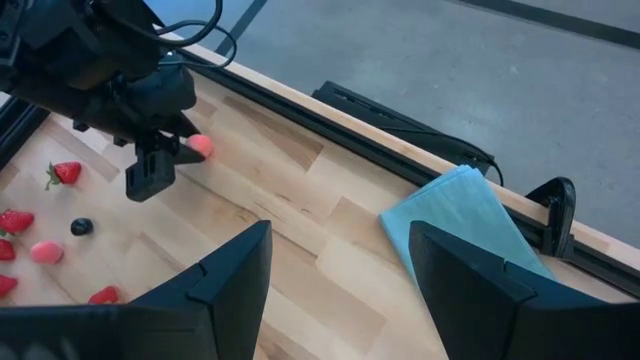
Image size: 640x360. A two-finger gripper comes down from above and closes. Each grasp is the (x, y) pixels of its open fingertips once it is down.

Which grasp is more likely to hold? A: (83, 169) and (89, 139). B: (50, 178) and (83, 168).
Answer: B

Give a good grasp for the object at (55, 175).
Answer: [[56, 192], [77, 155]]

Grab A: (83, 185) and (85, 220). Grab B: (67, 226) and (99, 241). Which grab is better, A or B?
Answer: B

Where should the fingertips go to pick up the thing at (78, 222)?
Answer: [[83, 241], [90, 216]]

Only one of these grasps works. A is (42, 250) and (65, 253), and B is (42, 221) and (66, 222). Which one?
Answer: A

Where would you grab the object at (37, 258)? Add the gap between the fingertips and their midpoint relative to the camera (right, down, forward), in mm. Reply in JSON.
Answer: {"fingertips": [[51, 268], [54, 239]], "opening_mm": 41, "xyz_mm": [-367, 104, 446]}

